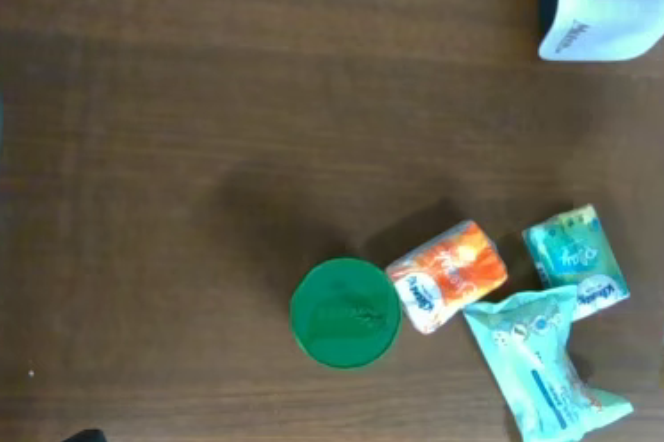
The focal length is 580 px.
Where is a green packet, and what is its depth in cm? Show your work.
Location: (566, 241)
Edge pixels: (556, 216), (596, 311)
Size in pixels = √((596 - 556)² + (311 - 216)²) = 103 px
True size ≈ 7.5 cm
Distance from the camera = focal length · true size / size in pixels = 580 · 7.5 / 103 = 42.2 cm
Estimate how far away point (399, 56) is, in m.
0.44
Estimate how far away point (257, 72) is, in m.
0.42
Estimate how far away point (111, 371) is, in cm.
40.0
